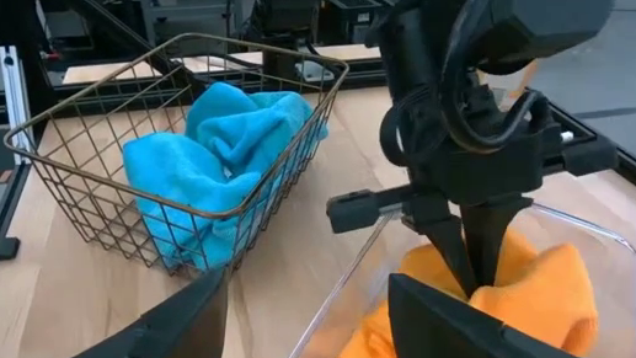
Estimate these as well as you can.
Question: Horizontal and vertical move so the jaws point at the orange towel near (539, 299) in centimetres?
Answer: right by 16 centimetres and down by 8 centimetres

